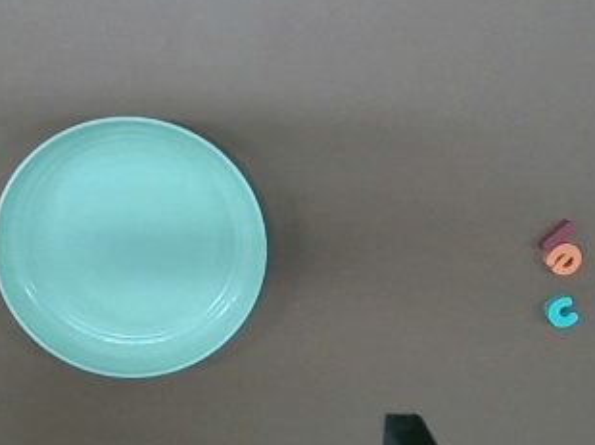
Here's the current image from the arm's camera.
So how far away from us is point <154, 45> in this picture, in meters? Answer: 0.513 m.
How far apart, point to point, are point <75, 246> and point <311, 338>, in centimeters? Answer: The distance is about 19.5 cm.
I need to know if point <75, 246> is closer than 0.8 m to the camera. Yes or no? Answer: yes
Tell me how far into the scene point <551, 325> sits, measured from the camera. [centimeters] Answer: About 61.3 cm.
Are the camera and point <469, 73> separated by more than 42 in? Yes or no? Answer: no
